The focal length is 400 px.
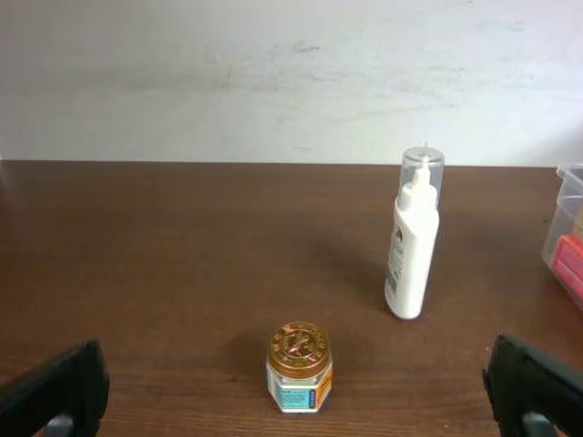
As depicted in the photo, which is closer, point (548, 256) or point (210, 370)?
point (210, 370)

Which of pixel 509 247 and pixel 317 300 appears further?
pixel 509 247

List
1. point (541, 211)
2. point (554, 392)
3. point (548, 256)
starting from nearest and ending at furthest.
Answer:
point (554, 392) < point (548, 256) < point (541, 211)

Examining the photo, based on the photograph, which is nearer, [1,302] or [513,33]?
[1,302]

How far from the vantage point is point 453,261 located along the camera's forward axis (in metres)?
0.409

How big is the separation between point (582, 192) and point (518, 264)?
97 millimetres

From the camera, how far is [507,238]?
44.2 cm

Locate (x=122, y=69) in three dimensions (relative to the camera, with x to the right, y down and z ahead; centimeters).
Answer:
(-25.2, -22.2, 59.3)

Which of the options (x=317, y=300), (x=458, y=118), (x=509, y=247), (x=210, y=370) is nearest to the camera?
(x=210, y=370)

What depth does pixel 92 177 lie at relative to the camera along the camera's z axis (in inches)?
24.04

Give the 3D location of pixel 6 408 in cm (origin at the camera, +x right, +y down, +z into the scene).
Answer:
(-4.7, 3.1, 6.5)

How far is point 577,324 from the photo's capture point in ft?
1.086

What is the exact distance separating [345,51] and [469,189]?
262 mm

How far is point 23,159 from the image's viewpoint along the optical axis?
68.7 cm

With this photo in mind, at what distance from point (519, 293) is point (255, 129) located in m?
0.428

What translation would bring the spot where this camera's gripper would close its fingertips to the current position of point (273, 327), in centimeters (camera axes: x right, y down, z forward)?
(-1.7, 5.9, 24.2)

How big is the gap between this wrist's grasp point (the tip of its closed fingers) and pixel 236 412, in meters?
0.206

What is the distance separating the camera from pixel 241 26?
54.6 cm

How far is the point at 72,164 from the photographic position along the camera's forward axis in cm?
66.0

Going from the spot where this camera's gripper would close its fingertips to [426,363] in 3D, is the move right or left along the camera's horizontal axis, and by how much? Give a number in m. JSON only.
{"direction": "right", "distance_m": 0.103}

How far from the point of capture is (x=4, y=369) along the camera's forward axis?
30.8 centimetres

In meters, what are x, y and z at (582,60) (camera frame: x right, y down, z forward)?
(0.400, -0.218, 0.525)

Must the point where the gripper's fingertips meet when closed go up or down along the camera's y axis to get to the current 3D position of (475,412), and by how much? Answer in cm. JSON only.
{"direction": "down", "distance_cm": 9.9}

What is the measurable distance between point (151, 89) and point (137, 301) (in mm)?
366

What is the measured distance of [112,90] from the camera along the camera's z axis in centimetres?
61.0

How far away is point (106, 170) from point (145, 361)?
0.418m

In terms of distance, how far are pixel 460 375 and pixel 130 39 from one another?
58.9cm
